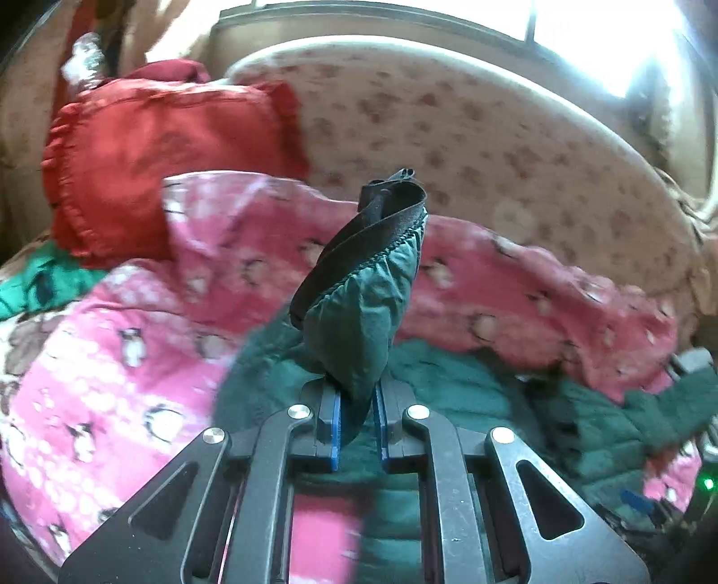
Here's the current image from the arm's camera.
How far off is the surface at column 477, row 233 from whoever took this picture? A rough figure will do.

about 370 mm

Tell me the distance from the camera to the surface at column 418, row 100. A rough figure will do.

about 364 mm

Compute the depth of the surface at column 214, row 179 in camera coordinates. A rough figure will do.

about 304 mm

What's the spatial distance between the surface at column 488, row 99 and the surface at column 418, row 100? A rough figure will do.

about 126 mm

